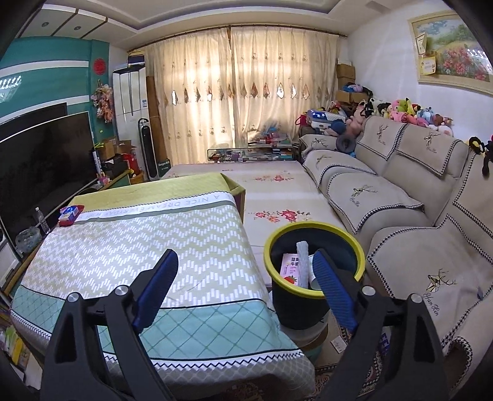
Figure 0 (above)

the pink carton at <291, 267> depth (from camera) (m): 0.430
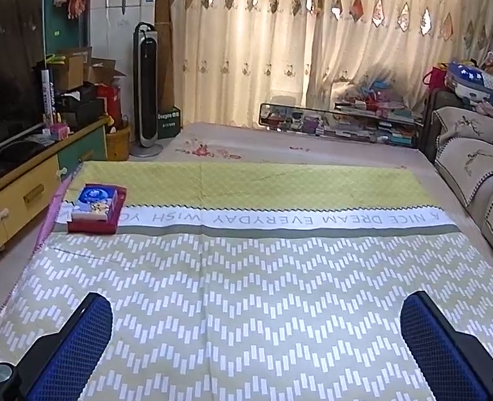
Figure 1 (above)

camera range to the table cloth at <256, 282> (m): 0.369
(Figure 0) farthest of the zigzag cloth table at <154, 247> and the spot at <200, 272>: zigzag cloth table at <154, 247>
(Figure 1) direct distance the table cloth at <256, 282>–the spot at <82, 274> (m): 0.194
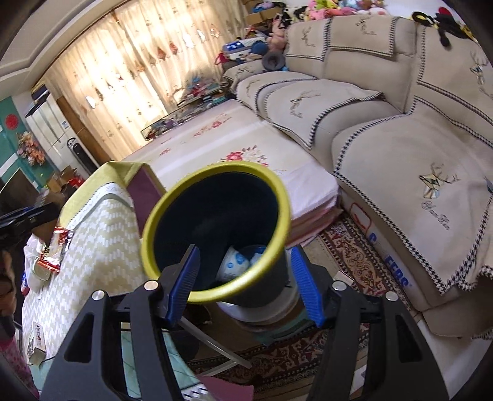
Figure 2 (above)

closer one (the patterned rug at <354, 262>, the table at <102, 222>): table
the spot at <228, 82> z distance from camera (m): 1.993
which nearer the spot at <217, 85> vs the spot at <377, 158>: spot at <377, 158>
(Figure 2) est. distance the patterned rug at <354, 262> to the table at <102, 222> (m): 0.908
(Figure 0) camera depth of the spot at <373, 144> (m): 1.539
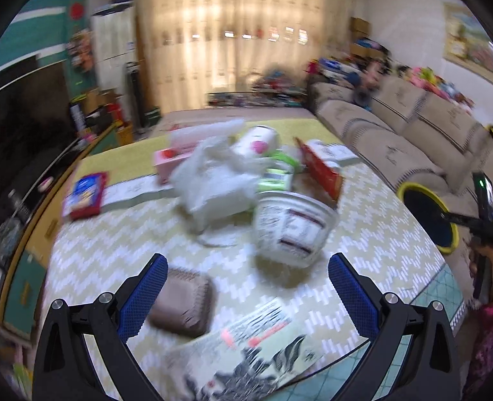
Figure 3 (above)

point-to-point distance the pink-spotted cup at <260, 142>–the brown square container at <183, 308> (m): 0.260
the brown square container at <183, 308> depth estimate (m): 0.154
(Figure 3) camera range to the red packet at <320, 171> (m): 0.262
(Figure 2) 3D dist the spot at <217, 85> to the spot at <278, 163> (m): 1.793
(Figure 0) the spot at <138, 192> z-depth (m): 0.547
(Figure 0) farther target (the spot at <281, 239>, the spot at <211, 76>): spot at <211, 76>
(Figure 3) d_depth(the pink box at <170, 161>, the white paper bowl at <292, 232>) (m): 0.129
